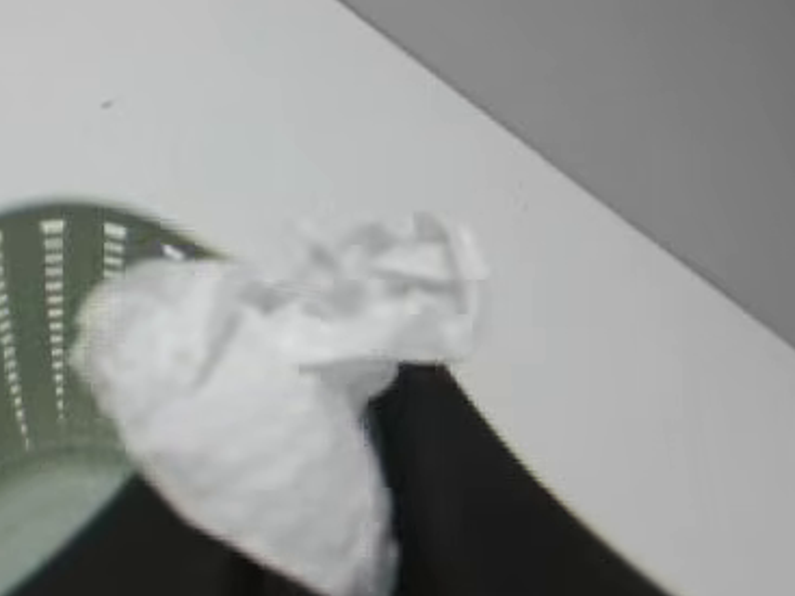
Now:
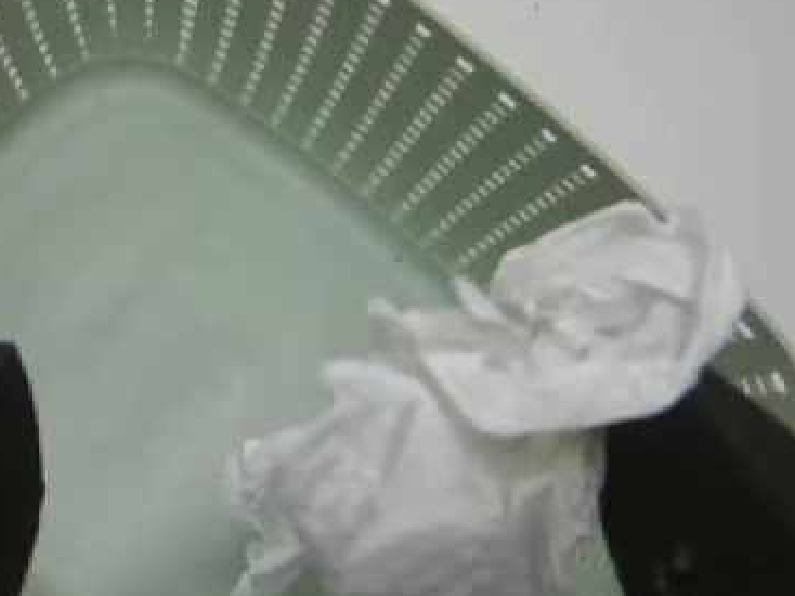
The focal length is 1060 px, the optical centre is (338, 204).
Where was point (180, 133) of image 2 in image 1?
hidden
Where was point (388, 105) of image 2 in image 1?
hidden
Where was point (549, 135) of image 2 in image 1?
hidden
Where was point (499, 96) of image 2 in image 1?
hidden
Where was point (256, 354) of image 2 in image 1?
out of view
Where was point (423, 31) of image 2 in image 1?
hidden
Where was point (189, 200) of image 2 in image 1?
out of view
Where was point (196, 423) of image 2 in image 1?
out of view
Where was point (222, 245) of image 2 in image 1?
out of view
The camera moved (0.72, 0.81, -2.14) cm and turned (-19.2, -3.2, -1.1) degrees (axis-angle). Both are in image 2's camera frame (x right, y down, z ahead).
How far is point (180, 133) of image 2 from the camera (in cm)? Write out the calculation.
Same point in image 1: hidden, so can't triangulate
Depth: about 29.4 cm
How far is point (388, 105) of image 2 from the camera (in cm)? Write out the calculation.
Same point in image 1: hidden, so can't triangulate
Depth: about 25.2 cm
